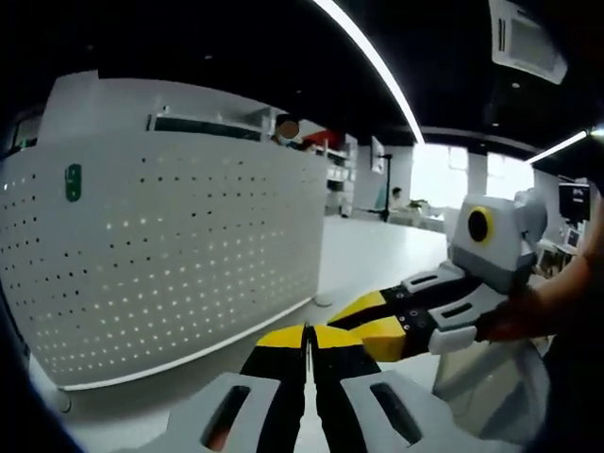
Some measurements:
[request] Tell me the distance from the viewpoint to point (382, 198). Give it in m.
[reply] It's about 2.06 m away.
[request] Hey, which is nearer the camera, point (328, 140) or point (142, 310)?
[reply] Pretty sure it's point (142, 310).
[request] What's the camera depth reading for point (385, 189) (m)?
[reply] About 2.04 m.
